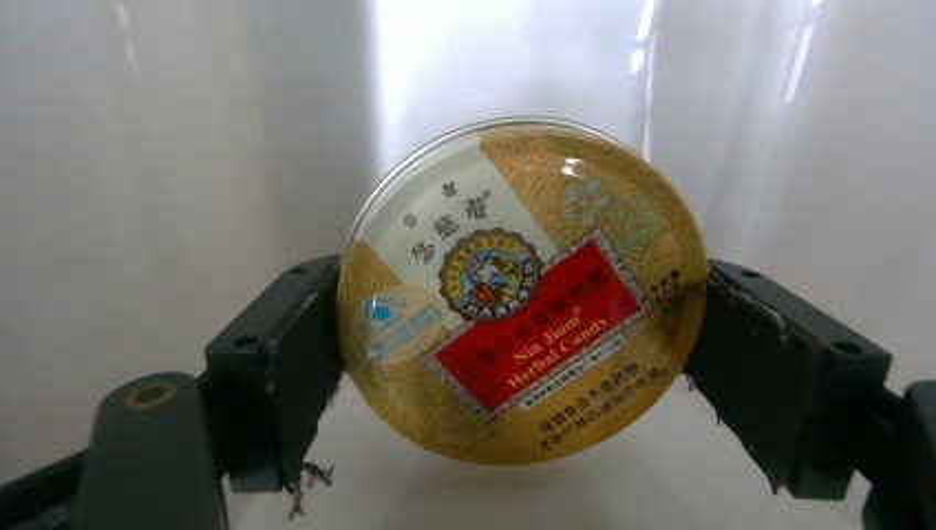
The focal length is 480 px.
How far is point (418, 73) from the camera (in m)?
0.132
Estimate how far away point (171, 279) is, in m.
0.154
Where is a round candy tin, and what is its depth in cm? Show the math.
Position in the image: (526, 288)
Opposite edges: (338, 291), (703, 291)
Size in the image = 703 - 338 = 365 px
True size ≈ 6.6 cm
Depth = focal length · true size / size in the image = 480 · 6.6 / 365 = 8.7 cm
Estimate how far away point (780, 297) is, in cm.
8.0
